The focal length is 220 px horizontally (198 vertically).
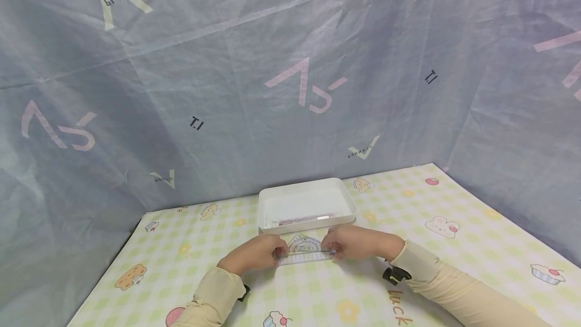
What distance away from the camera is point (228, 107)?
0.513 metres

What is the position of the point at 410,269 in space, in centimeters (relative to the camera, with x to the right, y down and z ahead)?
(19.5, 19.0, 34.7)

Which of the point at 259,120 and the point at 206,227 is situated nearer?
the point at 259,120

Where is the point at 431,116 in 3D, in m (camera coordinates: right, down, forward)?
(0.421, -0.155, 0.637)

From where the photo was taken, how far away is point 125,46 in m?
0.430

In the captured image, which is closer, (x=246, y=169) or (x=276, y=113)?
(x=276, y=113)

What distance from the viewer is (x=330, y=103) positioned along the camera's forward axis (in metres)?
0.541

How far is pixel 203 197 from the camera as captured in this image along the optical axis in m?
0.730

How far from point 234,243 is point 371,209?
0.390 meters

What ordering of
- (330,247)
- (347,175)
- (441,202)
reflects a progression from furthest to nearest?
(347,175)
(441,202)
(330,247)

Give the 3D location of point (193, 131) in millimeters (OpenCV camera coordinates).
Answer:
(-247, -90, 548)

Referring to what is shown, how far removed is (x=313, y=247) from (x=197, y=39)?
0.564 metres

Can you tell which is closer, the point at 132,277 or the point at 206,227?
the point at 132,277

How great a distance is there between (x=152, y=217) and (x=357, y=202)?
0.672 metres

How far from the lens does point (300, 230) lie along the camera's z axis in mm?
569

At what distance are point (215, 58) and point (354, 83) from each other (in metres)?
0.322

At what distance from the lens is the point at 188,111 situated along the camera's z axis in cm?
51.6

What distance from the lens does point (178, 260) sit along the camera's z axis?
54.9 cm

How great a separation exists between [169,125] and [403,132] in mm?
664

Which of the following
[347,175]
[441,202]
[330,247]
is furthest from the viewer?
[347,175]

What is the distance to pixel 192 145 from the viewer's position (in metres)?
0.576

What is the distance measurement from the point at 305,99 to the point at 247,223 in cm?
41.7

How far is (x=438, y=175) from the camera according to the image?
70.0 cm
